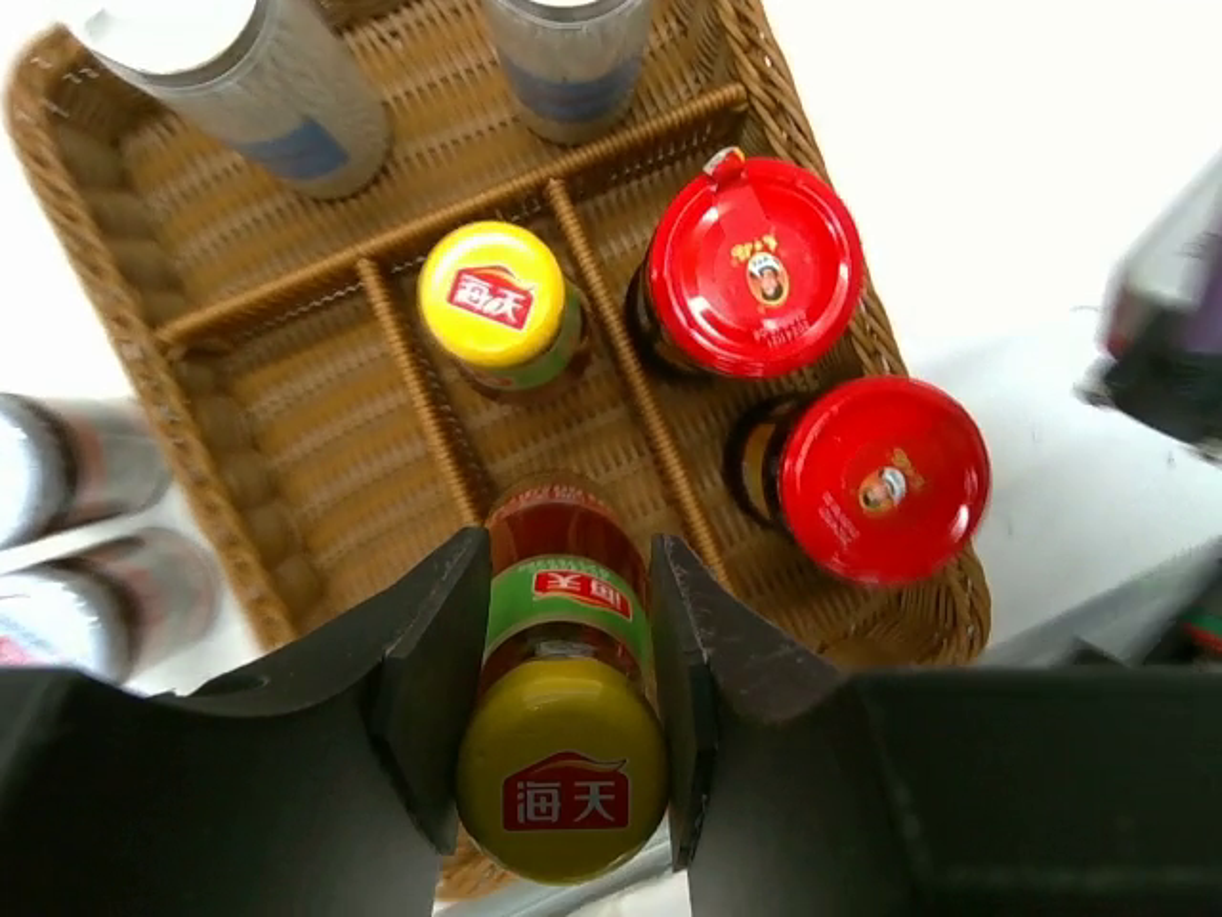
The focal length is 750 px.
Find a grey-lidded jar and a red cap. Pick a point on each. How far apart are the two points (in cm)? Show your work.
Grey-lidded jar: at (256, 71), depth ≈ 21.7 cm
Red cap: at (884, 463), depth ≈ 23.2 cm
Difference in the image plane ≈ 22.1 cm
Depth difference = 23.2 - 21.7 = 1.5 cm
Total distance = √(difference in the image plane² + depth difference²) = √(22.1² + 1.5²) = 22.2 cm
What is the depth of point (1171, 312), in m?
0.116
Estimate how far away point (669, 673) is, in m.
0.103
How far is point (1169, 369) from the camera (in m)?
0.117
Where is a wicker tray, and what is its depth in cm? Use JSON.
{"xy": [329, 449], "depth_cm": 35.8}
